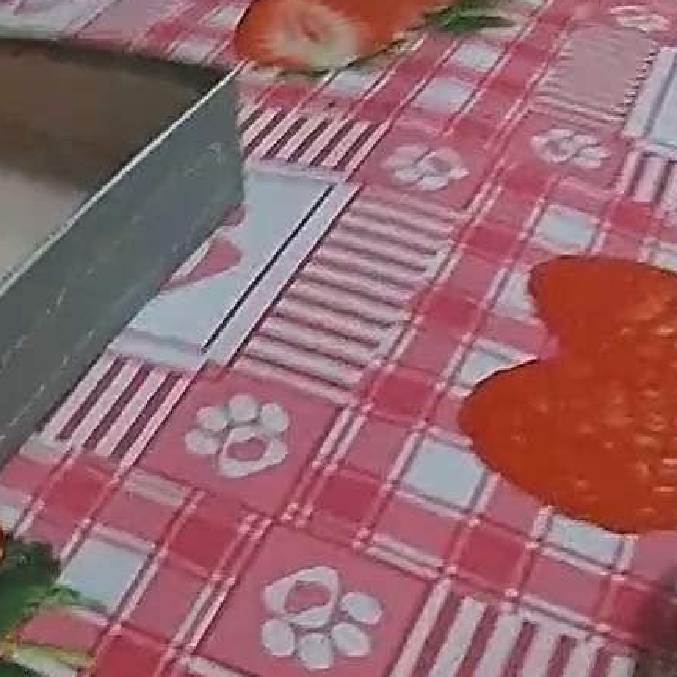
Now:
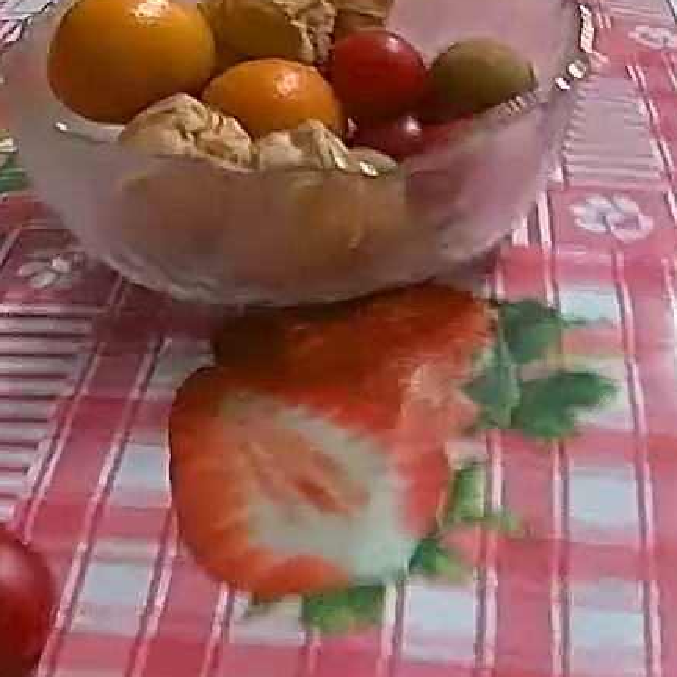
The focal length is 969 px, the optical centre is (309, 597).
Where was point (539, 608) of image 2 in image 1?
out of view
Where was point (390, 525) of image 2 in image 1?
out of view
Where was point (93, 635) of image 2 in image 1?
out of view
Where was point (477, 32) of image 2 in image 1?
out of view
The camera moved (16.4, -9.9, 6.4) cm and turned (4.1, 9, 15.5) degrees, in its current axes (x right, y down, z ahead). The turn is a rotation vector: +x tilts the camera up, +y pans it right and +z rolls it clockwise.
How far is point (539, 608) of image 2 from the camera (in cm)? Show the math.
In image 1: out of view, so can't triangulate
Estimated depth ≈ 14.8 cm
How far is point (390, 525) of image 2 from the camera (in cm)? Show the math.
In image 1: out of view, so can't triangulate
Estimated depth ≈ 15.8 cm
